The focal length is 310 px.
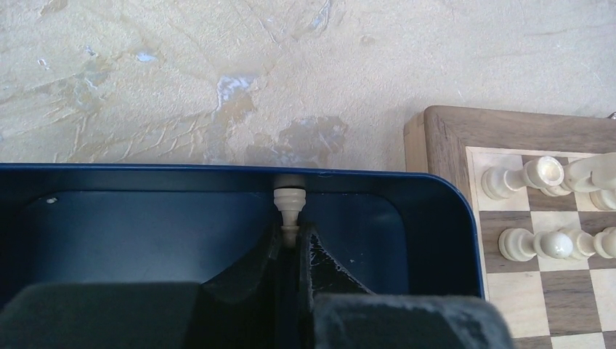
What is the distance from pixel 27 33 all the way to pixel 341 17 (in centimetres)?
16.3

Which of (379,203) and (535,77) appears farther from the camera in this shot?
(535,77)

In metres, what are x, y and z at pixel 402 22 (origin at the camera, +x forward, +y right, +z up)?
(0.197, 0.057, 0.098)

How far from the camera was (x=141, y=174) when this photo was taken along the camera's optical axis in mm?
102

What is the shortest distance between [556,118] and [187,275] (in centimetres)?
21.2

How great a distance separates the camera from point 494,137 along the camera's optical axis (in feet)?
0.54

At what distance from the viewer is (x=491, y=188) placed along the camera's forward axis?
0.497ft

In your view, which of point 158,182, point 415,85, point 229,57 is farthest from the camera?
point 415,85

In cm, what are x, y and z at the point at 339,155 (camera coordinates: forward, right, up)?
(17.0, 1.5, 1.2)

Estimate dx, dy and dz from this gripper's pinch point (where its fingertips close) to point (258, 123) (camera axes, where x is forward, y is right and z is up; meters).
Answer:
(0.016, -0.020, 0.053)

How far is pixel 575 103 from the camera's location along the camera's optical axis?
21.3 centimetres

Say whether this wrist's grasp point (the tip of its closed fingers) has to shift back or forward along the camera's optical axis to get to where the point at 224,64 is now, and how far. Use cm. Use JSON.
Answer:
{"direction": "forward", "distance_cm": 1.9}

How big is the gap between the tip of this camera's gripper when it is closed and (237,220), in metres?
0.03

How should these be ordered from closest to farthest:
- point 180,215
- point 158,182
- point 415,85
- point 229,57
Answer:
point 158,182
point 180,215
point 229,57
point 415,85

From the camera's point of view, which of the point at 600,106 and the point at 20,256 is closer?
the point at 20,256

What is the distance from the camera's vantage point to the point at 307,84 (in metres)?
0.17

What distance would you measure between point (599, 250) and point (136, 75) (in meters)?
0.24

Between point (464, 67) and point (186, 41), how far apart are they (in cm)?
16.9

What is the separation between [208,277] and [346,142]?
0.10 m

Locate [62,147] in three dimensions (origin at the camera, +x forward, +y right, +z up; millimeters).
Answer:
(144, -116, 14)

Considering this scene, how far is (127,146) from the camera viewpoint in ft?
0.49

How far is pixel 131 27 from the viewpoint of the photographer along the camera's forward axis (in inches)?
6.35

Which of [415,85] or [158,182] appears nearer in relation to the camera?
[158,182]

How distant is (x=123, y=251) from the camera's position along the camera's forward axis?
138mm

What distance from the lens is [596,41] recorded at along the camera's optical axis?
0.23m

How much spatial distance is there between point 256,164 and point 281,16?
0.09 m

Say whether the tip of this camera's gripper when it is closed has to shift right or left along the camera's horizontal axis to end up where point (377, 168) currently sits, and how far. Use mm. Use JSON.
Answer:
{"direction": "right", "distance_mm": 44}
